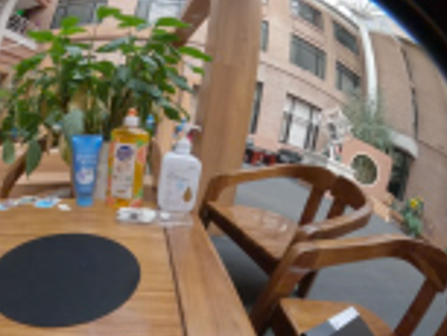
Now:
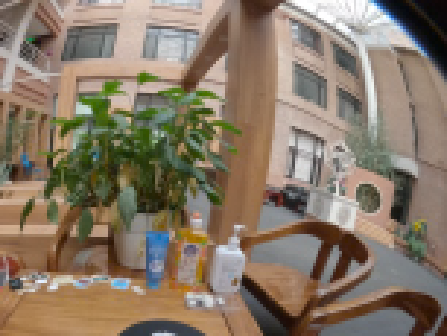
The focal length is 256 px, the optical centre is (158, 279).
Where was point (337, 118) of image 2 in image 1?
[335, 89]
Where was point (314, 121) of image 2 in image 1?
[310, 90]
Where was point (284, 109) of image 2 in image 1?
[281, 76]
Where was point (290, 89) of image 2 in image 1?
[287, 57]
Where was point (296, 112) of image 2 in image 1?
[292, 80]
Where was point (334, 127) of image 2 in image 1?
[331, 97]
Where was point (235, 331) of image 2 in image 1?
[176, 249]
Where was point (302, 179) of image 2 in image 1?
[296, 145]
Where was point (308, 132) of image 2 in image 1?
[304, 100]
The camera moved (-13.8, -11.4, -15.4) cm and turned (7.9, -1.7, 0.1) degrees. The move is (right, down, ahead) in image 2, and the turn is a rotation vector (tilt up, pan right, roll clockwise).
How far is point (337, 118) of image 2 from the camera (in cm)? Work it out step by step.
Match in image 1: (335, 89)
Lens distortion: too large to triangulate
Depth by eye ≈ 541.5 cm
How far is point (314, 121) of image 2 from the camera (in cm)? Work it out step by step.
Match in image 1: (310, 90)
Lens distortion: too large to triangulate
Depth by eye ≈ 560.5 cm
